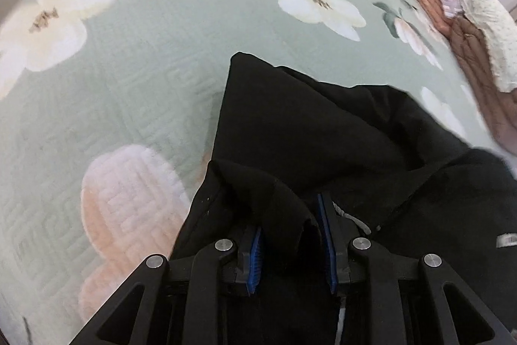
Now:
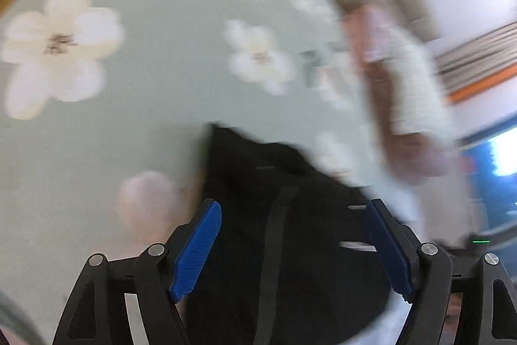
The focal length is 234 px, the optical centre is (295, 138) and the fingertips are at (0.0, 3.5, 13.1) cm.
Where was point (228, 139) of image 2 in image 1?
[269, 79]
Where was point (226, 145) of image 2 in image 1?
[265, 87]
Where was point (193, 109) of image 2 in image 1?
[224, 55]
